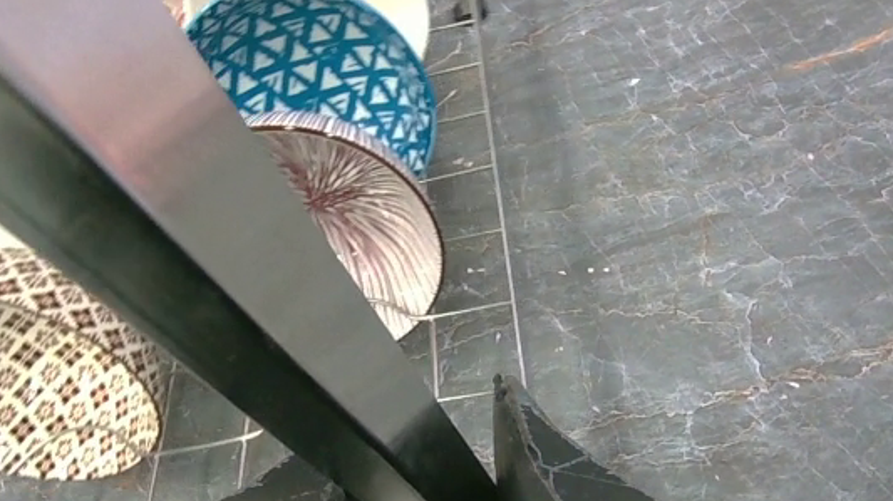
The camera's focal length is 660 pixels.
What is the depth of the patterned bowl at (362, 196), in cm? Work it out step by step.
Physical size ≈ 9.2 cm
Edges: (305, 113), (432, 302)
Apparent size = √((432 - 305)² + (302 - 113)²) = 228 px
Depth = focal length × physical size / apparent size = 660 × 9.2 / 228 = 26.6 cm
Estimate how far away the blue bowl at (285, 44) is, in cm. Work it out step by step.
Physical size ≈ 10.1 cm
Edges: (194, 17), (434, 102)
Apparent size = √((434 - 194)² + (102 - 17)²) = 255 px
Depth = focal length × physical size / apparent size = 660 × 10.1 / 255 = 26.1 cm
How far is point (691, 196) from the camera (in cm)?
32.2
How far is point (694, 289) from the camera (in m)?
0.297
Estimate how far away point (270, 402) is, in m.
0.071
